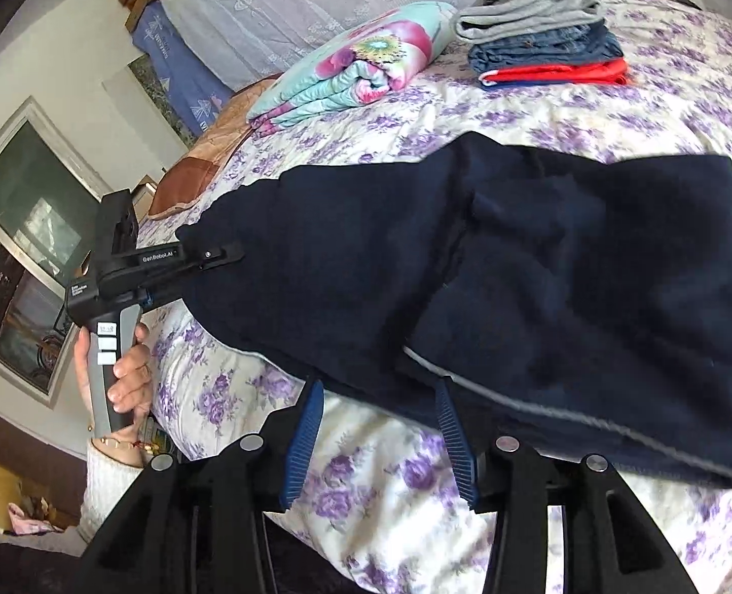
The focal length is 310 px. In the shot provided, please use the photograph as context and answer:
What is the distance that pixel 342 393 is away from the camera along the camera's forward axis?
184 millimetres

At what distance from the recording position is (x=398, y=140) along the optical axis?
346 mm

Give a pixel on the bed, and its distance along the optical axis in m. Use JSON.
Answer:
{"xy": [379, 492], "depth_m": 0.142}

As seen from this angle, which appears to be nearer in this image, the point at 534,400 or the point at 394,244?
the point at 534,400

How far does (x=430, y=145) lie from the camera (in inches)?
12.44

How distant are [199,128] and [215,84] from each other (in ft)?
1.13

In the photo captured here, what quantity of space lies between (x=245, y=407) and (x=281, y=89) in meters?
0.64

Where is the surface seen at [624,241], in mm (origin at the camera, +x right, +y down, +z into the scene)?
(137, -31, 123)

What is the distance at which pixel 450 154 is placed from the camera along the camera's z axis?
226 mm

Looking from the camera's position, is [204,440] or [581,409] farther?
[204,440]

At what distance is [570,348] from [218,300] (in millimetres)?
275

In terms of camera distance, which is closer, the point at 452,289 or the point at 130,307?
the point at 452,289

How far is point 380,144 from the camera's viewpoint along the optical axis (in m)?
0.35

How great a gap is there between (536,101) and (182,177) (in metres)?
0.78

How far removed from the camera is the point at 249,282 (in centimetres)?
26.7

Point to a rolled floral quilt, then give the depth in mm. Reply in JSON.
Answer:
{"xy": [357, 62], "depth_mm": 413}

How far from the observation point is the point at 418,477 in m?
0.14

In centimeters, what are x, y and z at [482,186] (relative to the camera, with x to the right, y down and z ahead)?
(7.7, -7.5, 19.0)

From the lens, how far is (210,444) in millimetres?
212
